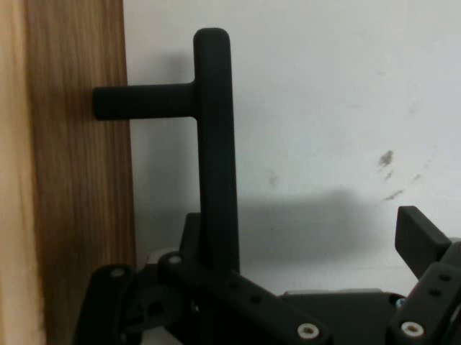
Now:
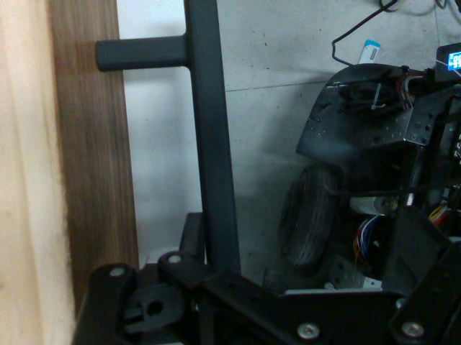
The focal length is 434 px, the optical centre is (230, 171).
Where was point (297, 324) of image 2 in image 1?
on the gripper
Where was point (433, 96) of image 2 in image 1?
out of view
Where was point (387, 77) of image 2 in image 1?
out of view
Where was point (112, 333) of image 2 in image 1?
on the gripper
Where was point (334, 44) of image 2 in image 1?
out of view
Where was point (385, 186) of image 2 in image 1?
out of view
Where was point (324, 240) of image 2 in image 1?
out of view
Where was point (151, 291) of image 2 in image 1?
on the gripper
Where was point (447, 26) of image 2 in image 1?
out of view
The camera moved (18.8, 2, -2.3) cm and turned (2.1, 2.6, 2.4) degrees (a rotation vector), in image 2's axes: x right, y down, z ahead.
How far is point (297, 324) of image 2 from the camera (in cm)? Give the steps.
In image 1: it moves with the camera, so can't triangulate
Depth by eye ≈ 9.7 cm
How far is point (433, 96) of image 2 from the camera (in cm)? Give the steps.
In image 1: out of view, so can't triangulate
Depth by eye ≈ 50.2 cm
